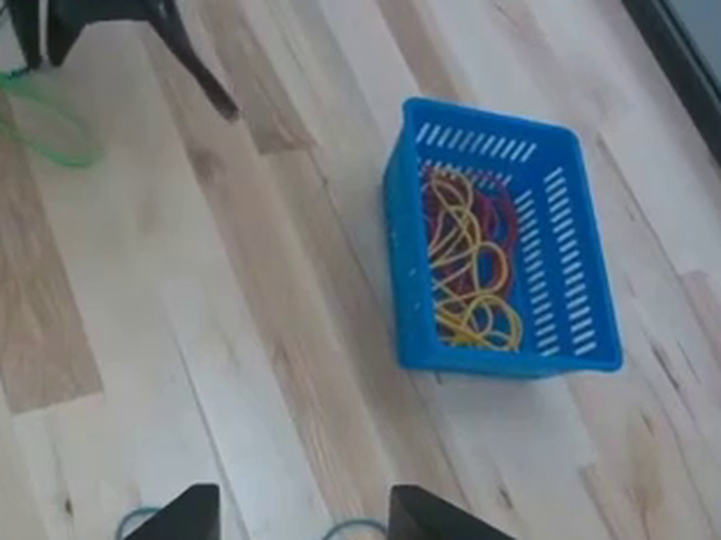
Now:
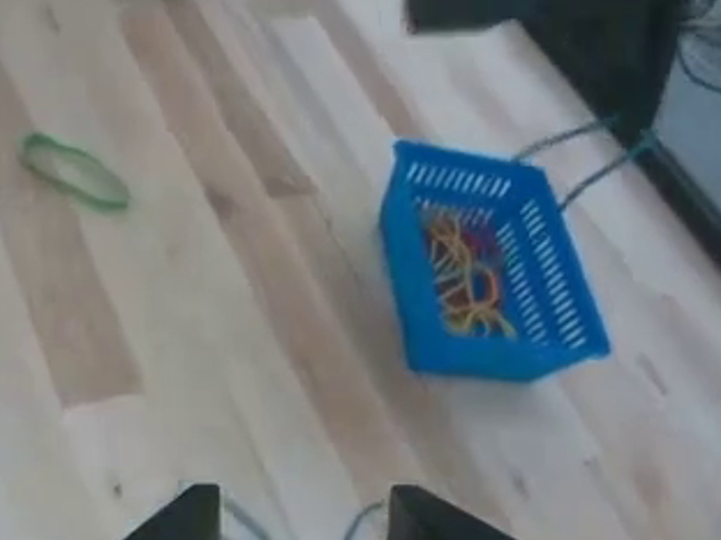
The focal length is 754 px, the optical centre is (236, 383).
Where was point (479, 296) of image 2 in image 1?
[485, 280]
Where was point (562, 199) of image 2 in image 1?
[591, 156]
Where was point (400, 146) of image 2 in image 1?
[413, 105]
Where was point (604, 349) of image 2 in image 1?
[615, 358]
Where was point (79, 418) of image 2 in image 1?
[30, 425]
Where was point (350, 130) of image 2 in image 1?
[359, 65]
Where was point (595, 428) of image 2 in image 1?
[596, 430]
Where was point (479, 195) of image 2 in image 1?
[499, 158]
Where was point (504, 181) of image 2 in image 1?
[530, 144]
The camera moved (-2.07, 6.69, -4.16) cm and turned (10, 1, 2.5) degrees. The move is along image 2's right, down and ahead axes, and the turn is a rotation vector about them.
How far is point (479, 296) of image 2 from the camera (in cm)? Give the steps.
Same point in image 1: (485, 280)
Lens distortion: small
Corrected for the turn = (485, 280) rotated by (-10, -1, -2.5) degrees = (466, 402)
Shift in y = 402 − 296 = 106 px
Pixels from centre = 402 − 383 = 19 px
Depth = (focal length × move down − pixels from centre × move ahead) ÷ shift = (754 × 6.69 − 19 × (-4.16)) ÷ 106 = (5044.26 − (-79.04)) ÷ 106 = 5123.3 ÷ 106 = 48.3 cm
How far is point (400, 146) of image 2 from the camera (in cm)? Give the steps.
Same point in image 1: (413, 105)
Lens distortion: small
Corrected for the turn = (413, 105) rotated by (-10, -1, -2.5) degrees = (382, 241)
Shift in y = 241 − 146 = 95 px
Pixels from centre = 241 − 383 = -142 px
Depth = (focal length × move down − pixels from centre × move ahead) ÷ shift = (754 × 6.69 − (-142) × (-4.16)) ÷ 95 = (5044.26 − 590.72) ÷ 95 = 4453.54 ÷ 95 = 46.9 cm
